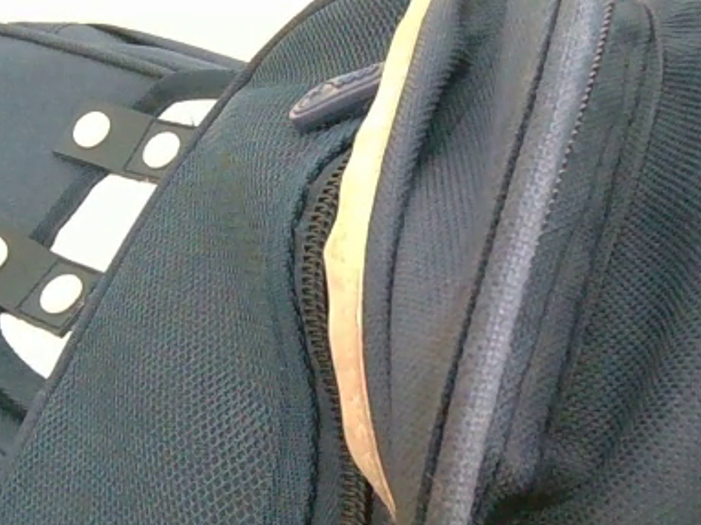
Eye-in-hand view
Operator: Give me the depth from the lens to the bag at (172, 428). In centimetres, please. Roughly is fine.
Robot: 12
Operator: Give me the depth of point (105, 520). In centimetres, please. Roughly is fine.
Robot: 12
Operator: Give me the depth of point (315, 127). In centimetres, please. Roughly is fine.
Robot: 13
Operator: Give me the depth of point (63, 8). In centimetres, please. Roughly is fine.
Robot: 46
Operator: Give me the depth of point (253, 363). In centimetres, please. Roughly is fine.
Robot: 12
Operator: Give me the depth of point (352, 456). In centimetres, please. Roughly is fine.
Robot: 10
